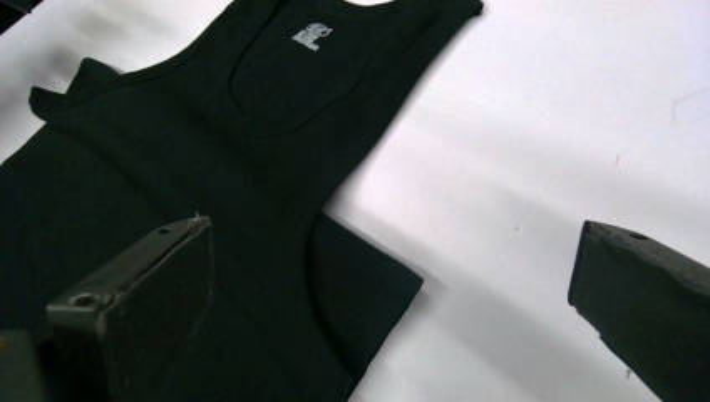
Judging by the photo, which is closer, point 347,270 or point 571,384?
point 571,384

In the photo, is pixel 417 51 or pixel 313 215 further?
pixel 417 51

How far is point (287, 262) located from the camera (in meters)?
0.198

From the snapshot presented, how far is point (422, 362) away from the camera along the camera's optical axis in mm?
163

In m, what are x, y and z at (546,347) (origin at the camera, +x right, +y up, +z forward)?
(0.082, -0.061, 0.152)

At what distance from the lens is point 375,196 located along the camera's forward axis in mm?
207

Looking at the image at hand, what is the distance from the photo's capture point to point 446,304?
171mm

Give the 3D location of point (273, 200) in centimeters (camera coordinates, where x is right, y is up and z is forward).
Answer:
(-4.8, 0.1, 21.8)

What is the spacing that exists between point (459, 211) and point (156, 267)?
6.05 inches

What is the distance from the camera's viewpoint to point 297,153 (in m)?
0.230

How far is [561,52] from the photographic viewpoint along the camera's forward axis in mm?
214

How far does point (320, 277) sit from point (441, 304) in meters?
0.062

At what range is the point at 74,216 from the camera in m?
0.269

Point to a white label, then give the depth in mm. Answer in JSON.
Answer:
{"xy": [307, 34], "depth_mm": 279}

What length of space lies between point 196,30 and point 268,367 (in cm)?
30.0

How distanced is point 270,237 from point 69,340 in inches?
6.10

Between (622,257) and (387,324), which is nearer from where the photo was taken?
(622,257)

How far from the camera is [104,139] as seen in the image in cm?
29.3
